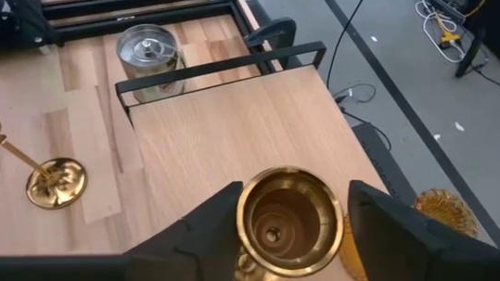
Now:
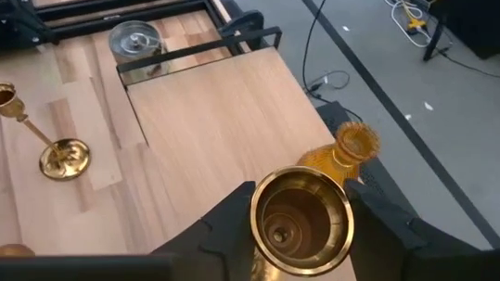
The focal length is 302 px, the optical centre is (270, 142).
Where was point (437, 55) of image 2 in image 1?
[471, 71]
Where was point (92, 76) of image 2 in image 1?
[98, 84]
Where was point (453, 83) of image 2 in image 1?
[487, 103]
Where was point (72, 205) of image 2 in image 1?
[59, 240]
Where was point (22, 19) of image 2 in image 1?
[24, 16]
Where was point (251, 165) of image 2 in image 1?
hidden
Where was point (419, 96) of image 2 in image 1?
[450, 116]
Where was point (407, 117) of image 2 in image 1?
[436, 137]
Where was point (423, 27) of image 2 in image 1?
[457, 41]
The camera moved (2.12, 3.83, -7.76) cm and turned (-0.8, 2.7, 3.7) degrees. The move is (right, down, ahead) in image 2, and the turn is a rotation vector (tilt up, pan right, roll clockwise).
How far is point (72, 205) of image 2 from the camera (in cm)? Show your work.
In image 1: (59, 240)
Lens distortion: small
With the camera's turn undone = (59, 240) rotated by (0.8, -2.7, -3.7) degrees = (45, 253)
Parallax in y = 253 - 205 = 48 px
Pixels from centre = 253 - 142 = 111 px
Depth = (focal length × move down - pixels from centre × move ahead) / parallax = (302 × 3.83 - 111 × (-7.76)) / 48 = (1156.66 - (-861.36)) / 48 = 2018.02 / 48 = 42.0 cm
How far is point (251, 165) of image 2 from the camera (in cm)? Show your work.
In image 1: hidden, so can't triangulate
Estimated depth ≈ 32.9 cm
